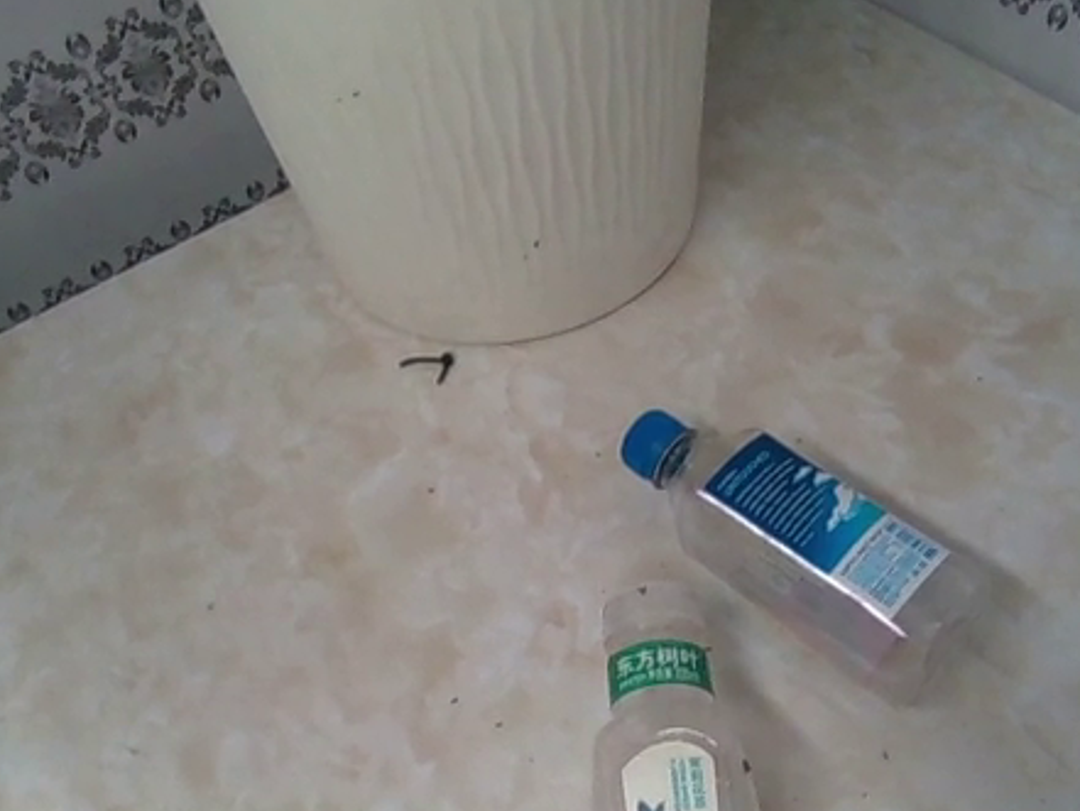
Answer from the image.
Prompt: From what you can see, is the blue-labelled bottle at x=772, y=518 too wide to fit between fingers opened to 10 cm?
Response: no

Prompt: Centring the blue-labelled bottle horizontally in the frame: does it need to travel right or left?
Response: left

